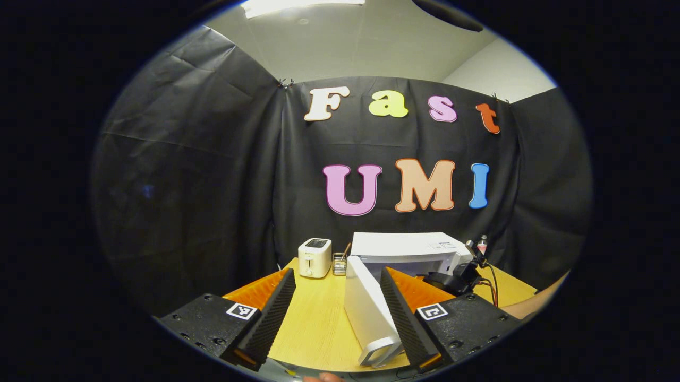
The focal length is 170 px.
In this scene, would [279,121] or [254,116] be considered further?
[279,121]

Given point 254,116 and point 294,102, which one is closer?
point 254,116

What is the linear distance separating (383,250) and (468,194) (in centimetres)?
69.5

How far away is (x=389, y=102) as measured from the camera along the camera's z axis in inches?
32.52

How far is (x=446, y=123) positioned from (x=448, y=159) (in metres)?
0.249

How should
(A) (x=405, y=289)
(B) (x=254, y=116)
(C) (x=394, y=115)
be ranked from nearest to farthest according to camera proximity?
(A) (x=405, y=289)
(B) (x=254, y=116)
(C) (x=394, y=115)

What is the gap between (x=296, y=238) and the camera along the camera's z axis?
2.979 ft

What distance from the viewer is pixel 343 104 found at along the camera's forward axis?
2.869 feet

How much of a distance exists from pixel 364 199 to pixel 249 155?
62.6 centimetres

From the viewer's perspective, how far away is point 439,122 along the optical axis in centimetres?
76.9

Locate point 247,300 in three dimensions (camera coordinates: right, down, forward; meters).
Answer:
(-0.061, 0.081, 0.080)

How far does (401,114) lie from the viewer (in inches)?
32.36

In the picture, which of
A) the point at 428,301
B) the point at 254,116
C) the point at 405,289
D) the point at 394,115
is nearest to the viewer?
the point at 428,301

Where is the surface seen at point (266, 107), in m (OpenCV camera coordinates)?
(-0.427, -0.579, 0.812)

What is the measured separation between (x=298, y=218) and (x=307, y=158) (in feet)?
1.235

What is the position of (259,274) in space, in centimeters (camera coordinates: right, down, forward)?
(-41.9, 48.1, 73.2)

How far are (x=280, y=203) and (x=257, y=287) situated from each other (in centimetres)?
83.1

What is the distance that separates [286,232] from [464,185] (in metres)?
1.043

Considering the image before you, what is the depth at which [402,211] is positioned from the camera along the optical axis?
815 millimetres

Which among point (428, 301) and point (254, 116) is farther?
point (254, 116)

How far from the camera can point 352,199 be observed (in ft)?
2.830

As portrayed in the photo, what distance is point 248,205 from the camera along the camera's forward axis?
0.732 metres

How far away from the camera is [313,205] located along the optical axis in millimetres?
893
